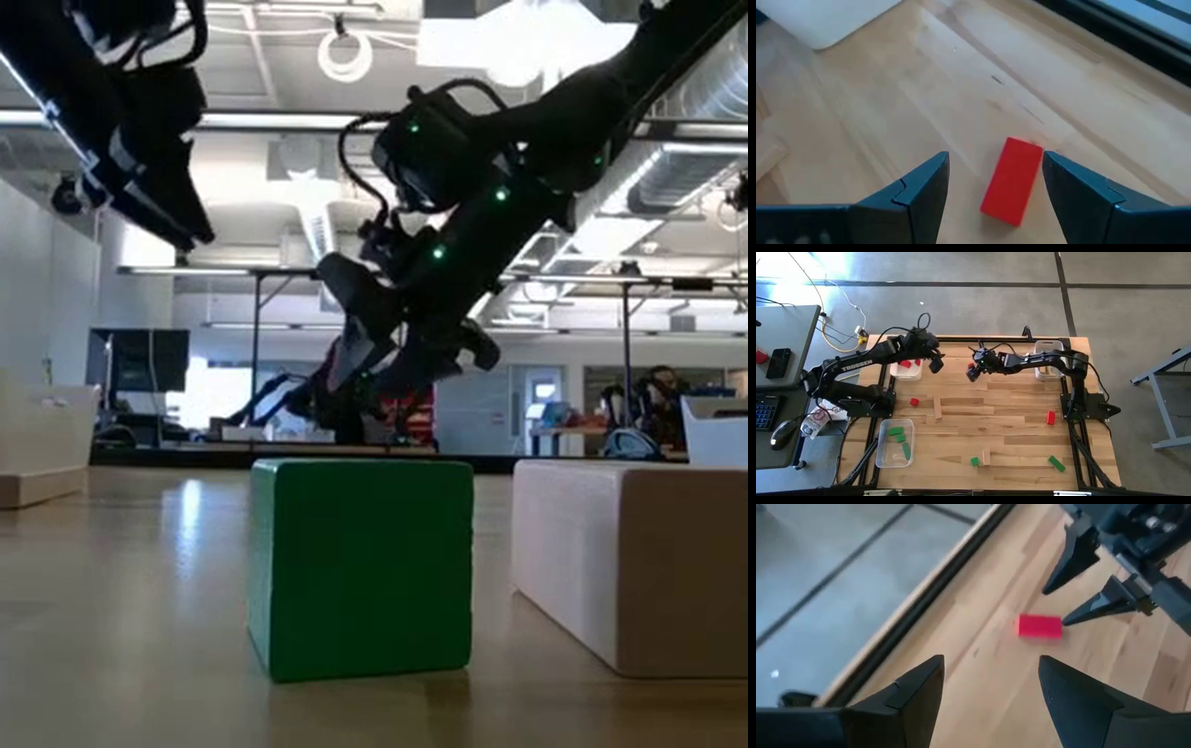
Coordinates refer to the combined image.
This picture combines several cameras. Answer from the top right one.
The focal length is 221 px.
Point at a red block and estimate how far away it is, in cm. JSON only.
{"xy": [1014, 179], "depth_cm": 16.5}
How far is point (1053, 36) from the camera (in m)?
0.238
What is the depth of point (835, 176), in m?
0.198
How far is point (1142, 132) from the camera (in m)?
0.182
